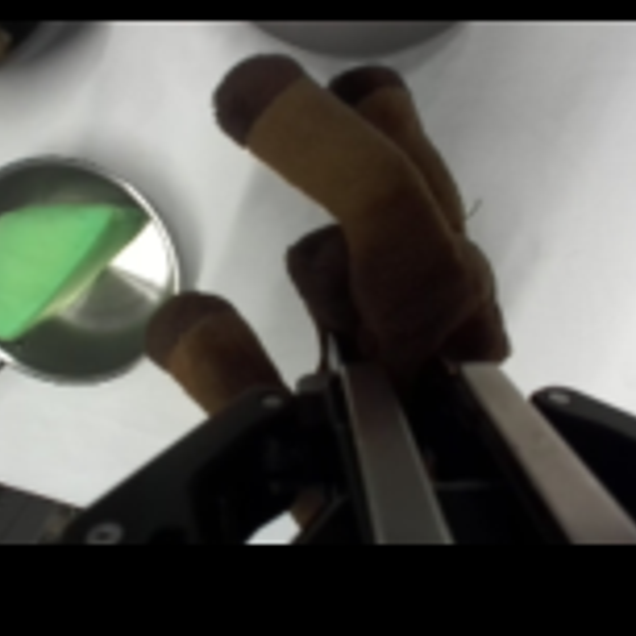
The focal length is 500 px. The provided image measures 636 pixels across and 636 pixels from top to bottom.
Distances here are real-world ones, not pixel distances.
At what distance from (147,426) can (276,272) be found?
0.495 feet

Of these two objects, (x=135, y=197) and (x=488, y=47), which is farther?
(x=488, y=47)

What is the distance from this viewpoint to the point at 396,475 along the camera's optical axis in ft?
0.28

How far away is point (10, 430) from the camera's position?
1.188ft

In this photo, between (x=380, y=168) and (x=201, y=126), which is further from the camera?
(x=201, y=126)

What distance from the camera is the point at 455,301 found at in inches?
4.93

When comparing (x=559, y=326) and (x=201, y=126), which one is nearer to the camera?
(x=201, y=126)

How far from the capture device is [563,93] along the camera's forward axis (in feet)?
1.01

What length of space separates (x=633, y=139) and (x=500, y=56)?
9.8 cm

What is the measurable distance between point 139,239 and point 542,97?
0.871ft

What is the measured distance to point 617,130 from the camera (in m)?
0.32

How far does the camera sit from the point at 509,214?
329 millimetres

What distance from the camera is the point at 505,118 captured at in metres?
0.31

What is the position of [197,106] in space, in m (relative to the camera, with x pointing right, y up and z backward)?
(-0.074, 0.130, -0.296)

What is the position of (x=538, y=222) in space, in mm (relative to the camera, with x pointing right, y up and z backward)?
(141, 62, -332)

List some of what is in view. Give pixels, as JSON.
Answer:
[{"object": "deer", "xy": [376, 214]}]

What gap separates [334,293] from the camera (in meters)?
0.14

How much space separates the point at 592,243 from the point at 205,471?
325 millimetres
